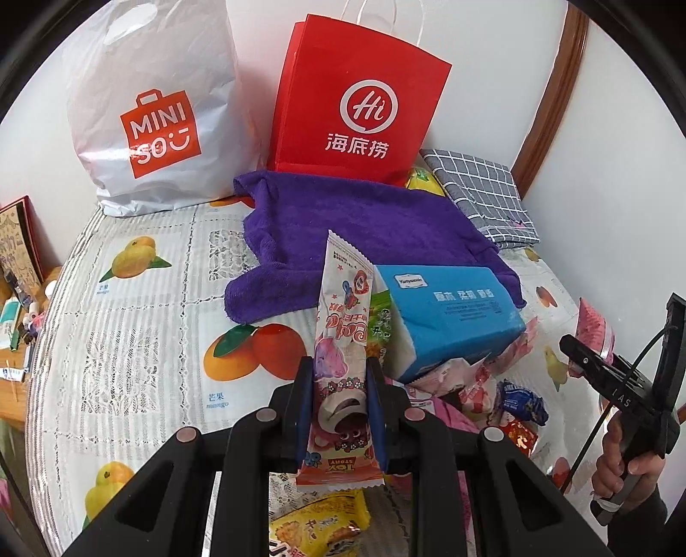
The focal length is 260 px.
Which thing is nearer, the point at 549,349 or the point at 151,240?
the point at 151,240

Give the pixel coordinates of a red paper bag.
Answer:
[355,102]

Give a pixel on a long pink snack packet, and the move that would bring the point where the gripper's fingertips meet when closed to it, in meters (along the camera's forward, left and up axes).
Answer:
(343, 342), offset (-0.016, -0.002, 0.015)

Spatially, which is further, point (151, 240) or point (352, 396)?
point (151, 240)

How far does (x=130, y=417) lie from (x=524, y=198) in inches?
37.60

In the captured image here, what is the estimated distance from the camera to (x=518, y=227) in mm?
484

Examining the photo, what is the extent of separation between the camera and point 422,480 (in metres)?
0.049

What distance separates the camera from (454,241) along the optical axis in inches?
15.30

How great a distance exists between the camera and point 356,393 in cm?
10.2

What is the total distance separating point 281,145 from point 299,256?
0.169 metres

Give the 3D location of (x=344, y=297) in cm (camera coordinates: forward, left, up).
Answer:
(12.3, -0.3, 0.0)

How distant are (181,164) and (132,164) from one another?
0.065 metres

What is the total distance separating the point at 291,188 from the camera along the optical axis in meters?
0.341

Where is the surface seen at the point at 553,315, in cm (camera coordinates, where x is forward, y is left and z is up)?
(34.9, -37.8, -3.2)

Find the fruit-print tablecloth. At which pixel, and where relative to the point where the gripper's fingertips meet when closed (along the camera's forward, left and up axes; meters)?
(142,325), offset (0.047, 0.167, 0.011)

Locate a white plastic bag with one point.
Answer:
(150,107)

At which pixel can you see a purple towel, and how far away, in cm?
[343,218], 34.6 cm

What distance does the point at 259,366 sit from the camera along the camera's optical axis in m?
0.187

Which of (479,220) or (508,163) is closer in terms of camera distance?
(479,220)

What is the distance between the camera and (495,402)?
7.50 inches

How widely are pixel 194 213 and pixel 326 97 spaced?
8.85 inches

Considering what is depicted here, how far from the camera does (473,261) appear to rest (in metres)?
0.361
